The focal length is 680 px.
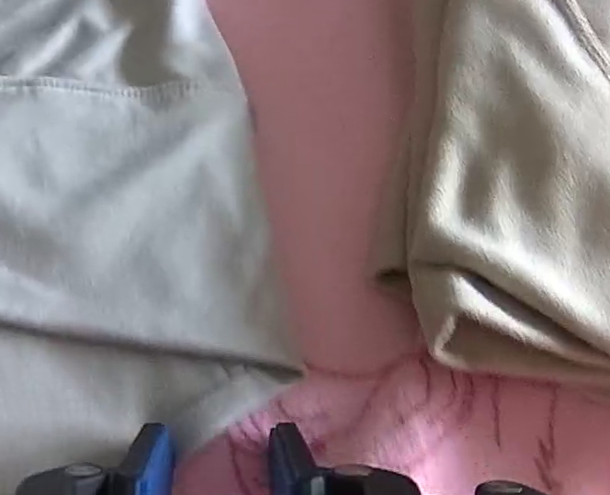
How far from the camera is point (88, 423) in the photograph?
159 mm

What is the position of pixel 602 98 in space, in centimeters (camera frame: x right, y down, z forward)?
(8.5, -4.2, 17.8)

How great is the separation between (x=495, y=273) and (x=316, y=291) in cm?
4.7

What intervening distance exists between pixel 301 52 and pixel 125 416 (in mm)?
124

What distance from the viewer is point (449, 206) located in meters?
0.169

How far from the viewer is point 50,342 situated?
0.168 metres

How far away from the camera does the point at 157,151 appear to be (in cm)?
18.8

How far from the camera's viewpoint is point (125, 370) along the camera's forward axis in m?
0.166

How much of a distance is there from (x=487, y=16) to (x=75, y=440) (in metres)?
0.159

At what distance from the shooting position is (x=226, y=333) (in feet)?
0.554

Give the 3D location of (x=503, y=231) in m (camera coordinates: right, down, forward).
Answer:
(0.050, -0.004, 0.166)

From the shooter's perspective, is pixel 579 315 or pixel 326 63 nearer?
pixel 579 315

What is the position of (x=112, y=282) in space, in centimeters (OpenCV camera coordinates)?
(-5.0, 0.9, 17.2)

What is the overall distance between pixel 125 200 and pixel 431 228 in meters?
0.082

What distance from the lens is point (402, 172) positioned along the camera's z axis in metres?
0.189

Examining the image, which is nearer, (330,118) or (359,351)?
(359,351)

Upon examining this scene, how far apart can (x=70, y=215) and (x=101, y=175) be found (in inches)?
0.56

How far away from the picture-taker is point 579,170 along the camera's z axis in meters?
0.170

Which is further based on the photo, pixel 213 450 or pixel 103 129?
pixel 103 129

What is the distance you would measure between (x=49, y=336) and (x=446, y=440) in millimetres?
105

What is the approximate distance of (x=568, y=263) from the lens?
0.164 m
